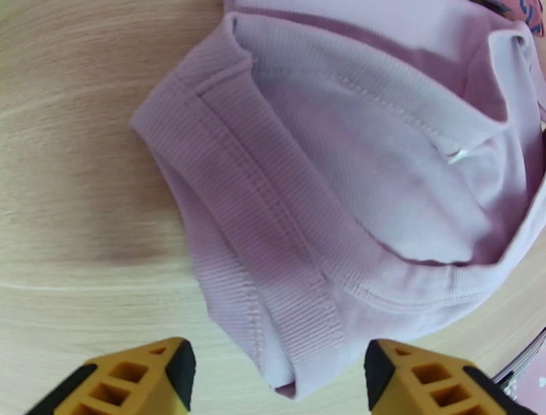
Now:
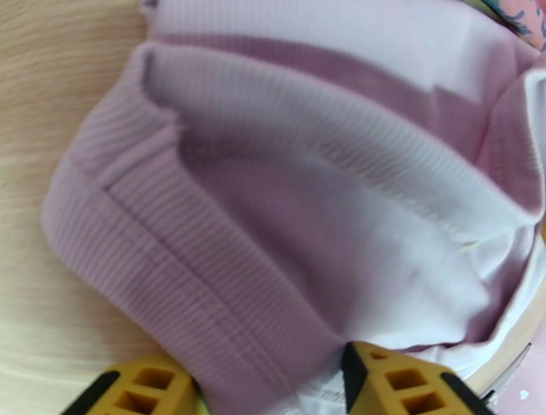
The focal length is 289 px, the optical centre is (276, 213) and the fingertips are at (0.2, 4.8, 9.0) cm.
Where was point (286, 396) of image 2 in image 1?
[311, 266]
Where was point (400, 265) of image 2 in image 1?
[405, 171]
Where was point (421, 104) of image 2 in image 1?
[408, 57]
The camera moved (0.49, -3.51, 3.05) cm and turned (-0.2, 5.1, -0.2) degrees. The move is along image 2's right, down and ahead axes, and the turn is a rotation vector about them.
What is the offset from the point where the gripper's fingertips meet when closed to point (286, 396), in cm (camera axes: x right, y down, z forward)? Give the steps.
Same point in image 1: (311, 266)
Lens distortion: too large to triangulate
Depth ≈ 7.5 cm
Right of the camera ≈ 0.3 cm
Down from the camera ≈ 5.6 cm
From the fingertips = (right, down, depth) - fingertips = (0.3, 5.6, 7.5) - (0.2, 4.8, 9.0) = (0.1, 0.8, -1.5) cm
Between the fingers? yes
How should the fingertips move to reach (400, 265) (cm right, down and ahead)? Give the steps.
Same point in image 1: (405, 171)
Lens distortion: too large to triangulate
Depth ≈ 9.1 cm
Right of the camera ≈ 4.3 cm
Down from the camera ≈ 1.8 cm
From the fingertips = (right, down, depth) - fingertips = (4.3, 1.8, 9.1) - (0.2, 4.8, 9.0) = (4.1, -3.0, 0.1) cm
Between the fingers? no
